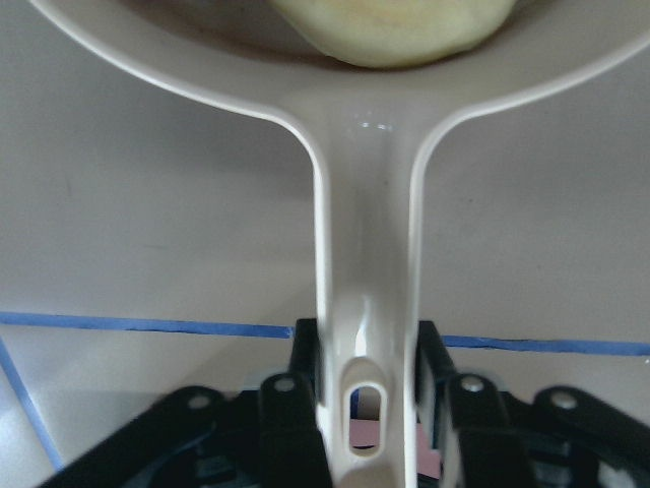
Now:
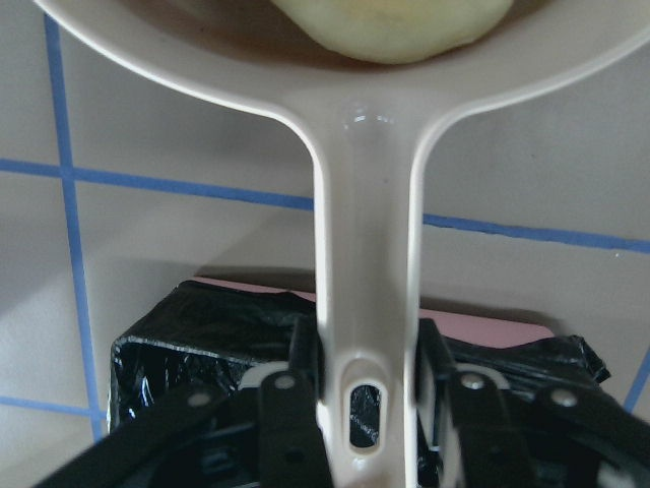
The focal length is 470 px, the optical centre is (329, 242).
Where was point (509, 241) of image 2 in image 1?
[514, 354]
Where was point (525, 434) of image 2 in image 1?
on the gripper
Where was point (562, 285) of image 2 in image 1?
hidden
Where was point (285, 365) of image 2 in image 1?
on the gripper
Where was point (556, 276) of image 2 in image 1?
hidden
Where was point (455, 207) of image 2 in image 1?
[446, 324]
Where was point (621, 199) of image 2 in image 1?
out of view
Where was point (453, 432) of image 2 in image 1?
on the gripper
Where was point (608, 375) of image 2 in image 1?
hidden
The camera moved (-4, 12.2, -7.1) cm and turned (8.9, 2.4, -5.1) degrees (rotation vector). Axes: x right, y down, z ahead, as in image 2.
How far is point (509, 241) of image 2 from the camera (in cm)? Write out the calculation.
Same point in image 1: (514, 354)
Lens distortion: small
Without the rotation = (514, 354) rotated by (-8.9, -2.4, 5.1) degrees = (486, 448)
Shift in y = 448 − 241 = 207 px
Pixels from centre = 448 − 242 = 206 px
Depth = (focal length × move down − pixels from centre × move ahead) / shift = (470 × 12.2 − 206 × (-7.1)) / 207 = (5734 − (-1462.6)) / 207 = 7196.6 / 207 = 34.8 cm
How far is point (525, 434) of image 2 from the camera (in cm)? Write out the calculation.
Same point in image 1: it moves with the camera, so can't triangulate
Estimated depth ≈ 10.5 cm
